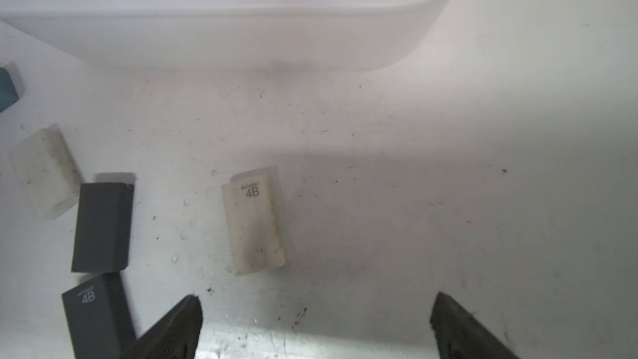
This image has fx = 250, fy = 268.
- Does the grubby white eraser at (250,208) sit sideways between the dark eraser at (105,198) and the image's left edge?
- No
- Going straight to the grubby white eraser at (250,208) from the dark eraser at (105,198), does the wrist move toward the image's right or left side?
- Right
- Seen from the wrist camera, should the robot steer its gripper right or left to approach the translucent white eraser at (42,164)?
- Left
